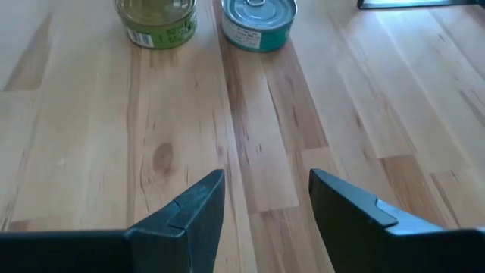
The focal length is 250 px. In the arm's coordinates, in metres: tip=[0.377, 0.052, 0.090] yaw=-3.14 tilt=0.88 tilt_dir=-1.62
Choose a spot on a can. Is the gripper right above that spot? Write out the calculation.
Can: pixel (159, 21)
Going straight down, the gripper lands at: (252, 223)
Offset right in the image ≈ -0.100 m
Offset up in the image ≈ 0.190 m
Image right, in the arm's axes = (cos(yaw), sin(yaw)) = (cos(-3.14), sin(-3.14)) = (-1.000, -0.002)
Image up, in the arm's axes = (-sin(yaw), cos(yaw)) = (0.002, -1.000)
Move = offset right · image right + offset up · image up = -0.100 · (-1.000, -0.002) + 0.190 · (0.002, -1.000) = (0.100, -0.190) m
New position = tip + move = (0.377, 0.052) + (0.100, -0.190) = (0.477, -0.138) m
Distance to move = √(0.100² + (-0.190)²) = 0.215 m
Lined up (within 0.02 m)? 0.215 ≥ 0.02, so no
